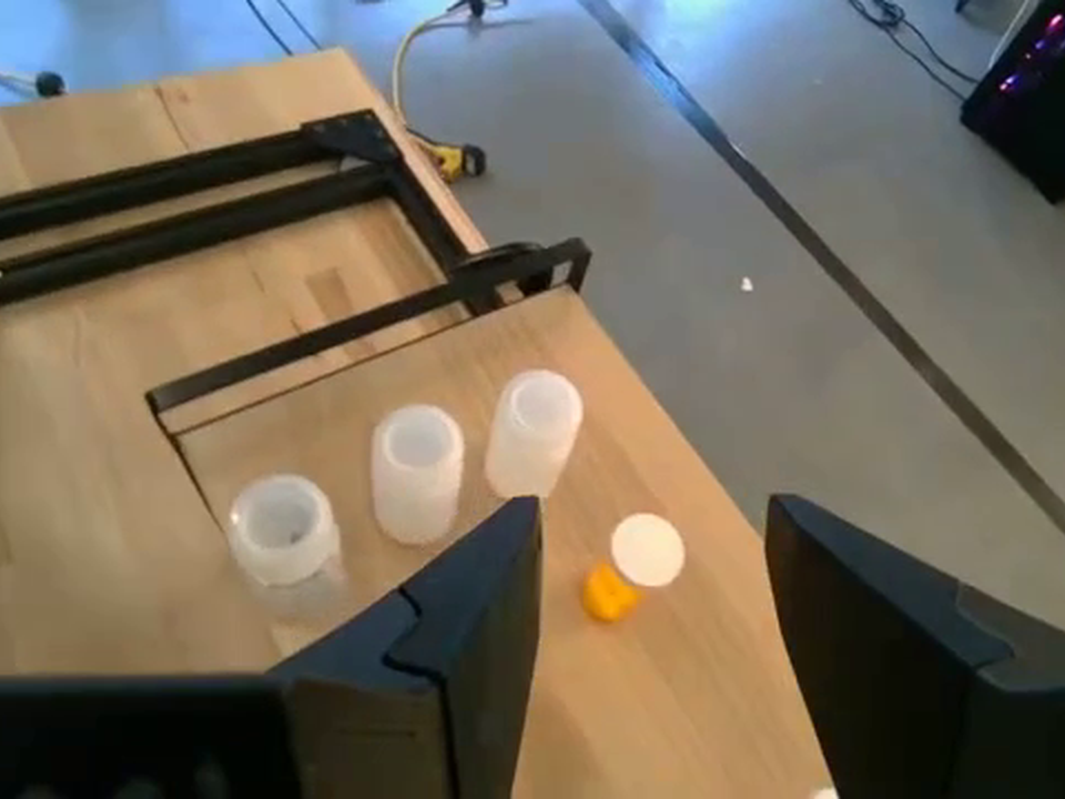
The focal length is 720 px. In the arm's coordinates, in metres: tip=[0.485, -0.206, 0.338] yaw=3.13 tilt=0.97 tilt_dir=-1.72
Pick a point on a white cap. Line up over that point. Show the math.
White cap: at (651, 553)
Where the gripper would land: (491, 781)
Error right in the image ≈ 0.033 m
Error up in the image ≈ 0.048 m
Image right, in the arm's axes = (cos(yaw), sin(yaw)) = (cos(3.13), sin(3.13)) = (-1.000, 0.012)
Image up, in the arm's axes = (-sin(yaw), cos(yaw)) = (-0.012, -1.000)
Move = error right × image right + error up × image up = 0.033 × (-1.000, 0.012) + 0.048 × (-0.012, -1.000) = (-0.034, -0.048) m
Target = tip + move = (0.485, -0.206) + (-0.034, -0.048) = (0.451, -0.254) m
Length of the move = √((-0.034)² + (-0.048)²) = 0.059 m
Lined up to begin with (within 0.02 m)? 0.059 ≥ 0.02, so no
